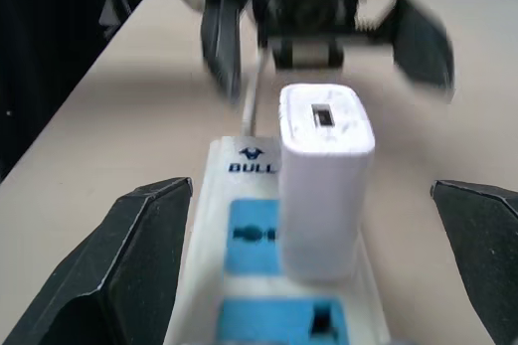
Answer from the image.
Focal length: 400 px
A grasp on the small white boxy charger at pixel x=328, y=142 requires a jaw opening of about 23 millimeters.
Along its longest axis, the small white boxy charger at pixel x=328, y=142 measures 61 millimeters.
